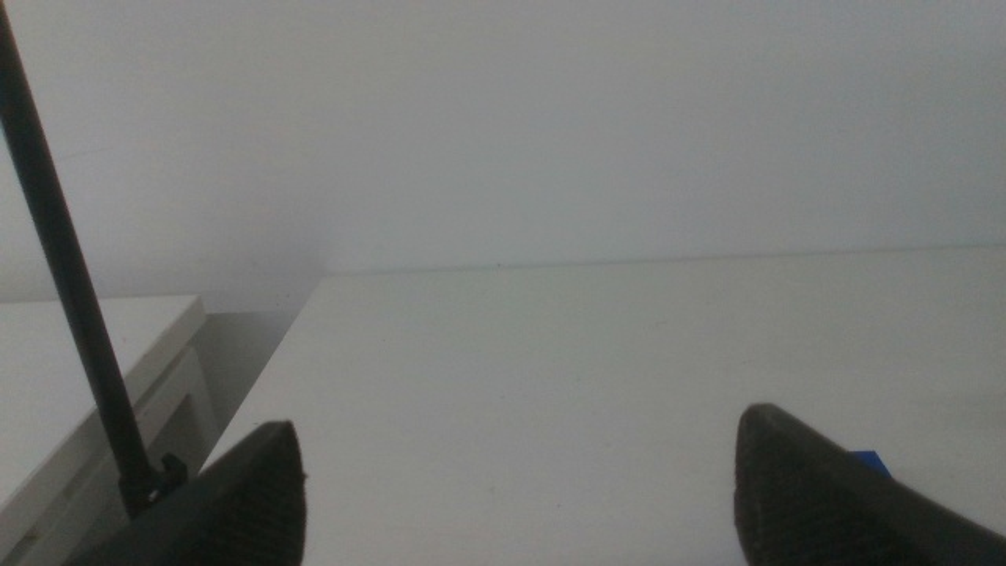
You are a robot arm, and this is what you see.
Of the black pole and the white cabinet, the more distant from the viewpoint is the white cabinet.
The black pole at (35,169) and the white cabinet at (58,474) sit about 19.9 cm from each other.
